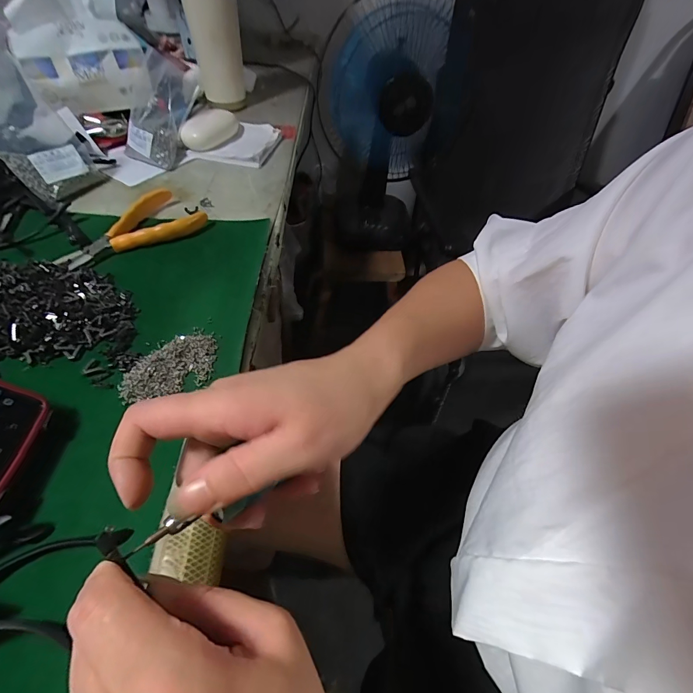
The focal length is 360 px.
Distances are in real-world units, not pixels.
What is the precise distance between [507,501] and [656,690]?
9.0cm

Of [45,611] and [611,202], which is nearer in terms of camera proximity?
[45,611]

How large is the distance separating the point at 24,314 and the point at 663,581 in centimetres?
42.9

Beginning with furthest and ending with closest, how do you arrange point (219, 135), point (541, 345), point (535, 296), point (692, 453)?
point (219, 135) > point (541, 345) > point (535, 296) > point (692, 453)

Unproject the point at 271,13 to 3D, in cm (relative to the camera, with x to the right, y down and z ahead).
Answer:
(-19.0, -84.4, 92.4)

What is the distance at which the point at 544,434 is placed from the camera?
19.9 centimetres

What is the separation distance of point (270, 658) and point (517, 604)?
133mm

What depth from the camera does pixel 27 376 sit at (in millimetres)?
274

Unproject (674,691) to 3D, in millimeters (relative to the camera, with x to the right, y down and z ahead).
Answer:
(107, 113, 119)

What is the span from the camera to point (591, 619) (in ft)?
0.533

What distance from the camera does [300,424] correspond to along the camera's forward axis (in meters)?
0.163

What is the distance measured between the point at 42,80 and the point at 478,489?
733 mm

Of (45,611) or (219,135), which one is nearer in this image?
(45,611)

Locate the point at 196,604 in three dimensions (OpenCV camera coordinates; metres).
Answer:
(-0.060, 0.104, 0.147)

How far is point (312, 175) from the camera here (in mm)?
1262

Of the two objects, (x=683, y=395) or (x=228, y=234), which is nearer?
(x=683, y=395)

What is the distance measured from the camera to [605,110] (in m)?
1.134

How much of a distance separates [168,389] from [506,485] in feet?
0.790

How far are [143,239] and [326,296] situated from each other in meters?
0.687

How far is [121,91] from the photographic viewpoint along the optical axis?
547 millimetres

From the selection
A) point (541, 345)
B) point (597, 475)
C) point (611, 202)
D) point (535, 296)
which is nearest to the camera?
point (597, 475)

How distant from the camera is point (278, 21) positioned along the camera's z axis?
3.053 feet

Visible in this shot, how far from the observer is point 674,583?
0.141m
